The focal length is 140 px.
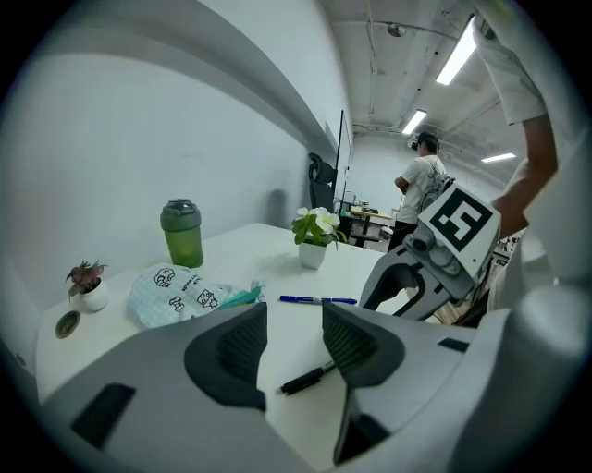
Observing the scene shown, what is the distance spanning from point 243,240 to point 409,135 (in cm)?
548.4

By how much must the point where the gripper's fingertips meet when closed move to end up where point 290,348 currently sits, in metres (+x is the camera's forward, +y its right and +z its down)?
(0.043, -0.013, 0.097)

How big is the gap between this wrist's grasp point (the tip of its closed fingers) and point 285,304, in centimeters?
14.0

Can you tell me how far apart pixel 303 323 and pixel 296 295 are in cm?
6.5

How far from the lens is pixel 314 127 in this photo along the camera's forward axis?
1.02 meters

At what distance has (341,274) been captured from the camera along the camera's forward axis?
33.2 cm

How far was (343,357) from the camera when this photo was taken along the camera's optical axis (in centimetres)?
7.4

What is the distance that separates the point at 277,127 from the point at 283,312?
3.193 feet

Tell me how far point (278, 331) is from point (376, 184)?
197.39 inches

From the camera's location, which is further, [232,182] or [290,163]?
[290,163]

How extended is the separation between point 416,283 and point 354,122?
502.7 cm

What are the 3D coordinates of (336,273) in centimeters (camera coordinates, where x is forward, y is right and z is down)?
(33.4, 10.4, 9.9)

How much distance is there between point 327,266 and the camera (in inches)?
14.37

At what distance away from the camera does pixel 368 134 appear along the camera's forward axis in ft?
12.62

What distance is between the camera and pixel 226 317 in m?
0.08

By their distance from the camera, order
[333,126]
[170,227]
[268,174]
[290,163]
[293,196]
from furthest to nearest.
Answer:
1. [333,126]
2. [293,196]
3. [290,163]
4. [268,174]
5. [170,227]

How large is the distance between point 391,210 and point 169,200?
5081mm

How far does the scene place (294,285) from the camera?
282 mm

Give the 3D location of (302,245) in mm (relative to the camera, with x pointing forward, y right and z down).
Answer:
(328, 19, 25)

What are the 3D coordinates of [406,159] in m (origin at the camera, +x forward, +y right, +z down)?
(3.470, 3.609, -2.439)

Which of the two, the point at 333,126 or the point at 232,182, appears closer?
the point at 232,182

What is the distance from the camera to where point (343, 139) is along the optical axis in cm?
123.9

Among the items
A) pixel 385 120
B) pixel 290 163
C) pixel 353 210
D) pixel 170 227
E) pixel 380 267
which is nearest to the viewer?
pixel 380 267

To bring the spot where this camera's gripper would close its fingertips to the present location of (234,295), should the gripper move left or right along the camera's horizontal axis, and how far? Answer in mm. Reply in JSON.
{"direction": "left", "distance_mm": 99}

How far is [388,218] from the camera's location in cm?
177.0

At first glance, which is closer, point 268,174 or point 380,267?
point 380,267

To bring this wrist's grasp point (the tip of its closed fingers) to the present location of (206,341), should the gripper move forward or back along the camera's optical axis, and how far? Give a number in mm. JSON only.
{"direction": "back", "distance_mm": 57}
